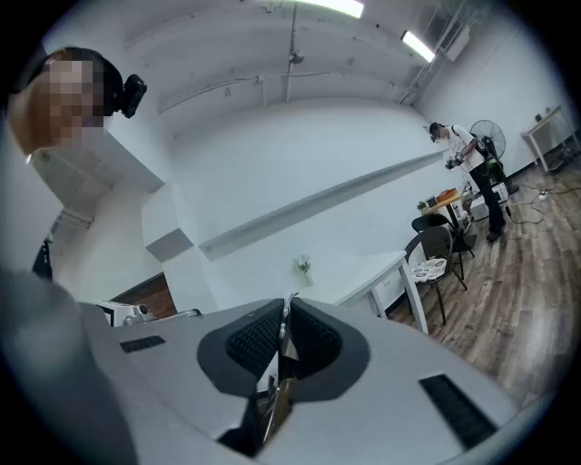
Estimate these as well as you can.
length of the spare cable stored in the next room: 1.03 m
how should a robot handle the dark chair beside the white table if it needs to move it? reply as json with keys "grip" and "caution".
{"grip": "hold it firmly by the top of the backrest", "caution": "move it slowly and watch for whatever is resting on the seat"}
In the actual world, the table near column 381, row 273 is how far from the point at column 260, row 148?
161cm.
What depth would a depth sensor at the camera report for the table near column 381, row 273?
67cm.
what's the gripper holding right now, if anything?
nothing that i can see
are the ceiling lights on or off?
the ceiling lights are on.
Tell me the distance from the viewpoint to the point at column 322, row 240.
133cm.
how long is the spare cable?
1.03 m
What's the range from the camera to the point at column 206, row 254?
117cm.
